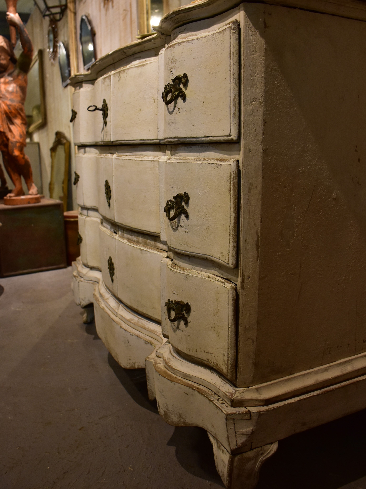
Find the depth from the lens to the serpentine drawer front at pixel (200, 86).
101.1 cm.
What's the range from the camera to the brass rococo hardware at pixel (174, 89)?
104.4 cm.
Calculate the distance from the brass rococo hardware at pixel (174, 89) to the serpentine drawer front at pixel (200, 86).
5.4 cm.
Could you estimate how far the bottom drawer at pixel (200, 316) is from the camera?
108.3 cm.
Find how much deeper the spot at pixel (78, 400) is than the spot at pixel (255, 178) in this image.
34.6 cm.
